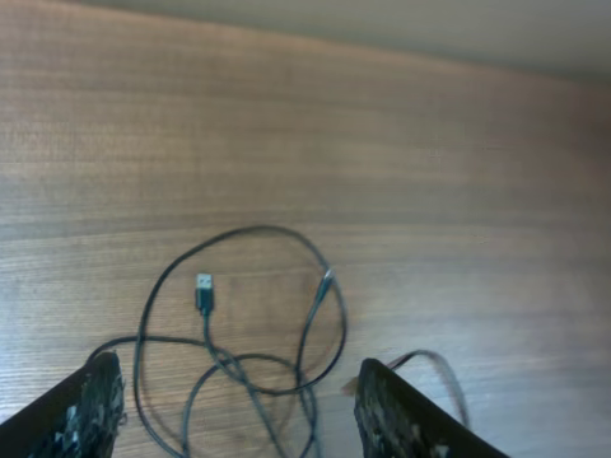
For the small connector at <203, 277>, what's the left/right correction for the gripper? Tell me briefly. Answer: Should be 35 mm to the left.
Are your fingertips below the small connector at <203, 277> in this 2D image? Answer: Yes.
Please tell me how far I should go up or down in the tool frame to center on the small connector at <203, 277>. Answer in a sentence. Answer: Move the gripper 117 mm down.
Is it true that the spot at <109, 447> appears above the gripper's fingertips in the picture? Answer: No.
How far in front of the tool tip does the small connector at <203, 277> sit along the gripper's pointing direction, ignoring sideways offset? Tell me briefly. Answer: Around 224 mm forward.
